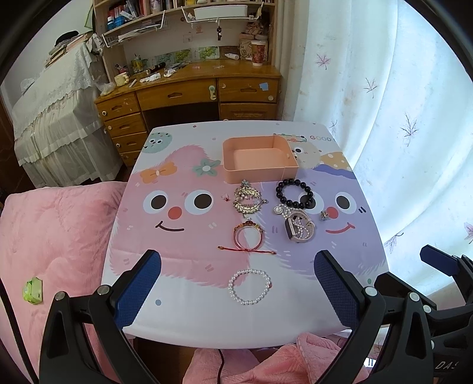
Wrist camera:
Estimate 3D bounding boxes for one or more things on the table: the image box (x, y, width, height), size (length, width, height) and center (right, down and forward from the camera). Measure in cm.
orange plastic box: [223, 135, 76, 49]; [18.4, 14.8, 4.8]; [6.0, -9.1, 47.3] cm

